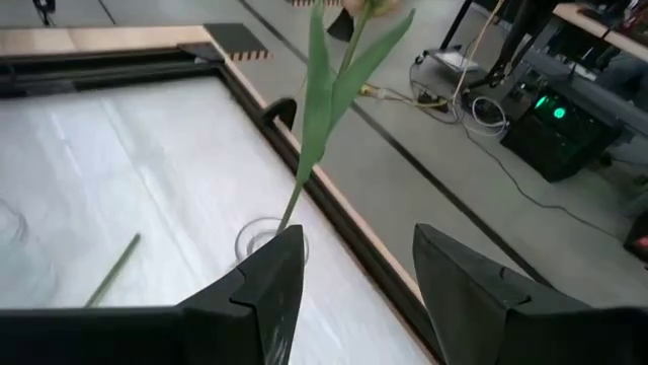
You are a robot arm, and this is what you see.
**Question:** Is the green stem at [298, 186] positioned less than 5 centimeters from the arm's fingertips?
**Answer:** no

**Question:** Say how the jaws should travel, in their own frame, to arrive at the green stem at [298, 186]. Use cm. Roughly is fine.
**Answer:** 3 centimeters left, 2 centimeters down, 10 centimeters forward

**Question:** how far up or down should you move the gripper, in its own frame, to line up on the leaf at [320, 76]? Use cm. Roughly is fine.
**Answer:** 5 centimeters up

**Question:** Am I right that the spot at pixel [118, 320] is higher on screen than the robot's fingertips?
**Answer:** no

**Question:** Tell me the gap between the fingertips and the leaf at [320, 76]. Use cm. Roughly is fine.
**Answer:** 12 centimeters

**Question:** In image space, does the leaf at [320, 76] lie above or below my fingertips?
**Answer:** above

